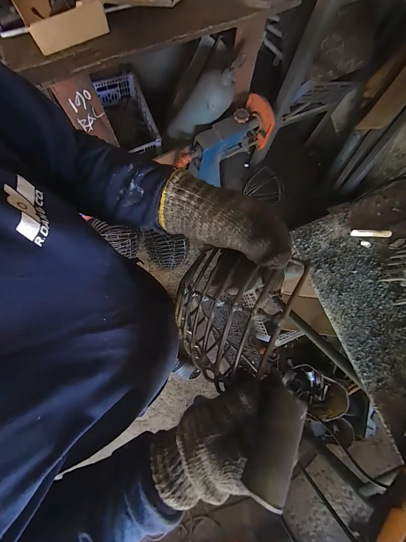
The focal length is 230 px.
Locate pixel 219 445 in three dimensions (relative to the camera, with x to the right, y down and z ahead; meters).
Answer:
(0.014, 0.153, 0.200)

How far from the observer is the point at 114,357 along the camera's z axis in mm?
246

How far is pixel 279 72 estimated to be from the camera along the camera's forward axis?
1.14 metres

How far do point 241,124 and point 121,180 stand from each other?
95.8 centimetres

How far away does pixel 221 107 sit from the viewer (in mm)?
956

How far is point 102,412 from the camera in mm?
225

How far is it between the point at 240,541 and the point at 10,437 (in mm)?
1508

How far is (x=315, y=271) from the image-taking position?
43.9 centimetres

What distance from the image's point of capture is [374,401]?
1.353ft

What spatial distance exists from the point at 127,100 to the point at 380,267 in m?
1.51

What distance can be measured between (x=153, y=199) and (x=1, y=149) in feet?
0.43

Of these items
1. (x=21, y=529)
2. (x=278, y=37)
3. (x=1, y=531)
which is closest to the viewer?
(x=1, y=531)

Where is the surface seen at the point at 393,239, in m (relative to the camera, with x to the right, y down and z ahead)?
(0.366, -0.060, 0.466)

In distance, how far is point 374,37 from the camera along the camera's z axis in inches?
36.40

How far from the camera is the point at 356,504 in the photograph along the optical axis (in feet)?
3.72

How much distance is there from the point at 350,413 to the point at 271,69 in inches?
68.67

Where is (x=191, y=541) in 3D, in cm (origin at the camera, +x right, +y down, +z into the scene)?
(-6.1, 127.3, 106.4)

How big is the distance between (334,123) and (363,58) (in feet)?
1.24

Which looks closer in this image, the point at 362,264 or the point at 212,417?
the point at 212,417

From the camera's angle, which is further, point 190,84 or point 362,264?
point 190,84

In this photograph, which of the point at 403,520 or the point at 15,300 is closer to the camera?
the point at 15,300

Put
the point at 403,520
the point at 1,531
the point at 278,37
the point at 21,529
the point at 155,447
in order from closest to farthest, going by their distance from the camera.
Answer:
the point at 1,531, the point at 21,529, the point at 155,447, the point at 403,520, the point at 278,37

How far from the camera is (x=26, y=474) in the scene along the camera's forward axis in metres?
0.15
